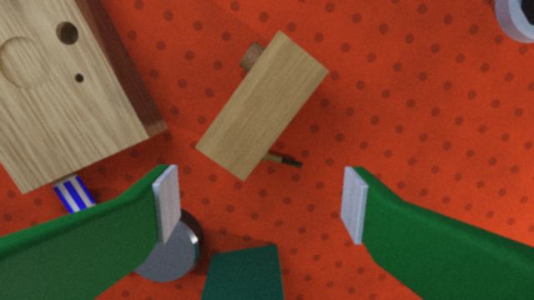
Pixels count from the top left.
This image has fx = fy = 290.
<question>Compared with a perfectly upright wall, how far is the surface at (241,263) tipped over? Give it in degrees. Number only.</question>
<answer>0</answer>
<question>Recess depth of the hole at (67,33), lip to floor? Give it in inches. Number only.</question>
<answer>1</answer>
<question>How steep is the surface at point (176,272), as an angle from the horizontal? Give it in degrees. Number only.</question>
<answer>0</answer>
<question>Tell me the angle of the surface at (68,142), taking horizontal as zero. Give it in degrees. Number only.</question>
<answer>0</answer>
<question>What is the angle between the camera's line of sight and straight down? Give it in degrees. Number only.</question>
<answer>13</answer>
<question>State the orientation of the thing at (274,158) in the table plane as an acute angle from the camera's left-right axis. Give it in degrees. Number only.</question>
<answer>16</answer>
